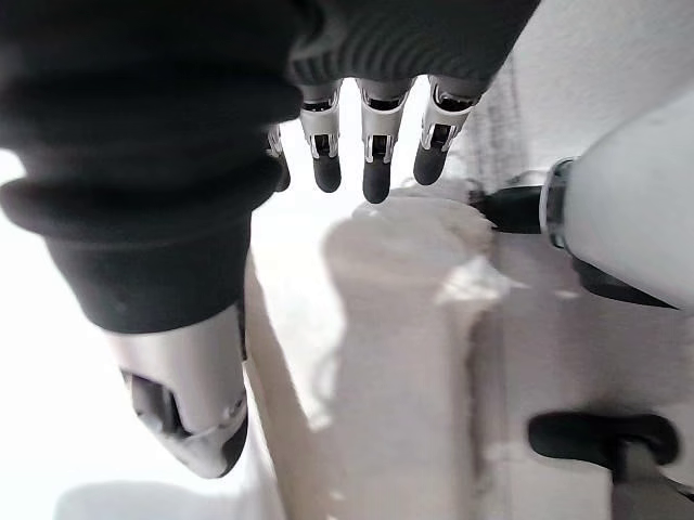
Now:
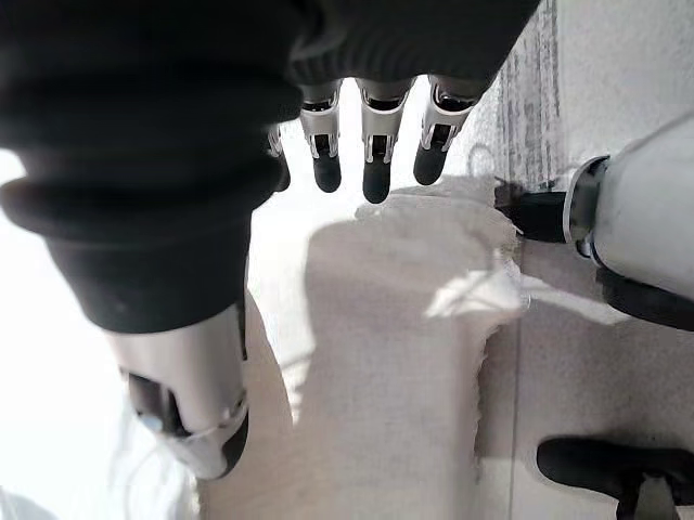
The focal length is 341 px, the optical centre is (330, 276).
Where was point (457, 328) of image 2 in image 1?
[443, 319]
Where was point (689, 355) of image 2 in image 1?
[653, 328]
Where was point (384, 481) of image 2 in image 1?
[389, 469]
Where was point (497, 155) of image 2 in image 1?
[466, 155]
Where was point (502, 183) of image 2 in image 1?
[473, 181]
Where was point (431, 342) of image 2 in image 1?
[422, 333]
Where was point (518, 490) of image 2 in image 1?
[512, 468]
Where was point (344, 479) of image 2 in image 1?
[351, 470]
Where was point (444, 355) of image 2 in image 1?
[435, 344]
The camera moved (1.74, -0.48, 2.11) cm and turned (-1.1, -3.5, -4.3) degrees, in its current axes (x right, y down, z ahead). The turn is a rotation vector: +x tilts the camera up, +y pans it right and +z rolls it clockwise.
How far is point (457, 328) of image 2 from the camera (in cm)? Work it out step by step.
Match in image 1: (443, 319)
Lens distortion: small
Corrected for the turn = (443, 319) rotated by (1.1, 3.5, 4.3) degrees = (463, 323)
Shift in x = 463 − 457 = 6 px, too small to triangulate
Estimated depth ≈ 39.2 cm
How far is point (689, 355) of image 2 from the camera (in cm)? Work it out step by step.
Match in image 1: (653, 328)
Lens distortion: small
Corrected for the turn = (653, 328) rotated by (1.1, 3.5, 4.3) degrees = (689, 351)
Shift in y = 351 − 355 = -4 px, too small to triangulate
Estimated depth ≈ 50.5 cm
